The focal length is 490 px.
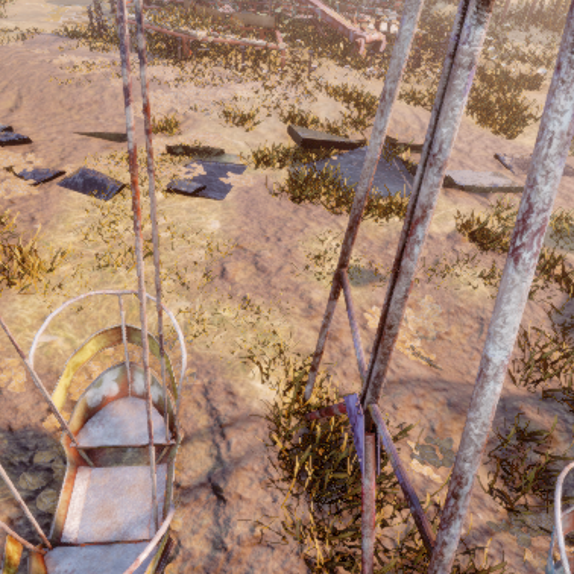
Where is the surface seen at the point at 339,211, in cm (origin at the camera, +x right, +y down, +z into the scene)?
(93, -133, 871)

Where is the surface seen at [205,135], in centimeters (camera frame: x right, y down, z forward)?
(-187, -346, 1126)

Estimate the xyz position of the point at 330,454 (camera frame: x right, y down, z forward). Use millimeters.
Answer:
(388, 1519, 4345)

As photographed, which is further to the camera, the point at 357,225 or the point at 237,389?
the point at 237,389

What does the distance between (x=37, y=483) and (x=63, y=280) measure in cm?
287

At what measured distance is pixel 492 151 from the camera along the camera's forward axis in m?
11.8

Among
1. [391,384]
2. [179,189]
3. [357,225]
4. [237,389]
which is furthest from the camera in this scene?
[179,189]

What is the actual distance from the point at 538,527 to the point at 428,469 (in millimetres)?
1058

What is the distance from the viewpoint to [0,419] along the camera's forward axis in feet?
15.8

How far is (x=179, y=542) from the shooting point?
4090 millimetres

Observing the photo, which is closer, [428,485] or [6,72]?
[428,485]

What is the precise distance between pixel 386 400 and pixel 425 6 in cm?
2748

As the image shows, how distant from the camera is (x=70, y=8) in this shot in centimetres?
2257

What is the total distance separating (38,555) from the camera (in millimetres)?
3521

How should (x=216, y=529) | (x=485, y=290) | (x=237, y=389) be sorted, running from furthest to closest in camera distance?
1. (x=485, y=290)
2. (x=237, y=389)
3. (x=216, y=529)

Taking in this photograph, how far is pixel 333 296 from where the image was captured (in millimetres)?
3711

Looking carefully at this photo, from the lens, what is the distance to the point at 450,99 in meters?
1.77

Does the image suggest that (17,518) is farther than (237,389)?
No

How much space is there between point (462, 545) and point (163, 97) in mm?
11930

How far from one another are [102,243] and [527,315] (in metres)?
6.25

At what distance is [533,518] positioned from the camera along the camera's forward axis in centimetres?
456

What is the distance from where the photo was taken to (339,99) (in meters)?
12.8

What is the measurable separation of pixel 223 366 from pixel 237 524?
180 centimetres
